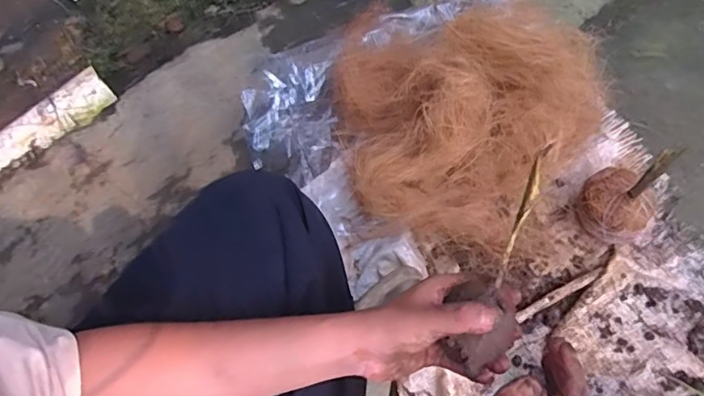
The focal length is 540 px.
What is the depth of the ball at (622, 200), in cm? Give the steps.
Opposite edges: (665, 149), (619, 244)
Physical span: about 12.5 cm
Span in the image = sqrt((665 - 619)^2 + (244 - 149)^2) = 106 px
Distance from the camera = focal length * physical span / span in the image = 540 * 12.5 / 106 = 63.7 cm
